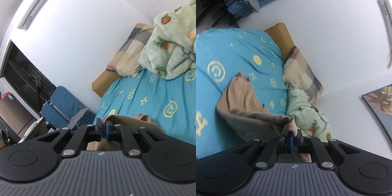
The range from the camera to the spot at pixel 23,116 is 1.88 m.
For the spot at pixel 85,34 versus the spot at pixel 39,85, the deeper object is the spot at pixel 39,85.
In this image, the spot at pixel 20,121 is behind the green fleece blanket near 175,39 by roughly 1.46 m.
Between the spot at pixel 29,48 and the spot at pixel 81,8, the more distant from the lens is the spot at pixel 29,48.
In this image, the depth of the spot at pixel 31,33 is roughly 1.31 m.
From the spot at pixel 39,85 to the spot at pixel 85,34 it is 1.21 m.
